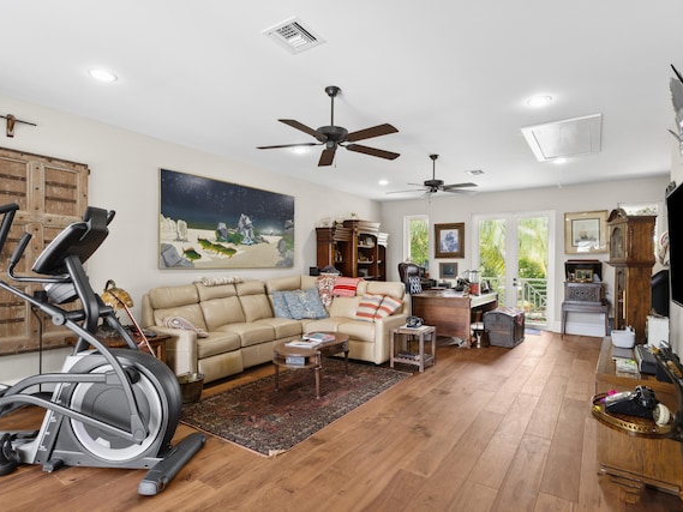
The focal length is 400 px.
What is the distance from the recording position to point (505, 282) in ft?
24.3

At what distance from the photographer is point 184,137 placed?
443 cm

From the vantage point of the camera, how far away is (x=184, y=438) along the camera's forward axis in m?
2.70

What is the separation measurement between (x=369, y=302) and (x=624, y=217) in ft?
9.36

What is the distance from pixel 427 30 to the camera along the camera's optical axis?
2327 mm

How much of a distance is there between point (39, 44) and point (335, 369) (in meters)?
3.72

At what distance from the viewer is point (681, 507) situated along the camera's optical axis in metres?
1.94

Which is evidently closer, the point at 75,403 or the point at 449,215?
the point at 75,403

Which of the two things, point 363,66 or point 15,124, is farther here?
point 15,124

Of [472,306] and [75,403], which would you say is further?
[472,306]

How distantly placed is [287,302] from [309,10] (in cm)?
384

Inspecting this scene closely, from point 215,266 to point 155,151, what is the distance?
153 cm

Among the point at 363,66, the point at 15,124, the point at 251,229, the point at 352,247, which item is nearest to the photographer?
the point at 363,66

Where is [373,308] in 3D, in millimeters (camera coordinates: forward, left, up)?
(5005, -413, -666)

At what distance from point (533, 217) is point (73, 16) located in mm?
7023

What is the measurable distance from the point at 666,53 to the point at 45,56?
408cm

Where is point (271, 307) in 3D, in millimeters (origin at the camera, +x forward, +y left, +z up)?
(5392, 938, -698)

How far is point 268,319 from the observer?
16.9 ft

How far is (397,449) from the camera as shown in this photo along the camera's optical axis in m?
2.59

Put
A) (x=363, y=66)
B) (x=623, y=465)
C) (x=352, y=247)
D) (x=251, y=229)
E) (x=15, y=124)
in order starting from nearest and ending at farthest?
(x=623, y=465) < (x=363, y=66) < (x=15, y=124) < (x=251, y=229) < (x=352, y=247)

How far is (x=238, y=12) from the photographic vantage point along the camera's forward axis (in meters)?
2.17

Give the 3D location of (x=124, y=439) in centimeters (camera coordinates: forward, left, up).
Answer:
(236, 128, -108)

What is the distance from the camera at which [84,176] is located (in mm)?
3824
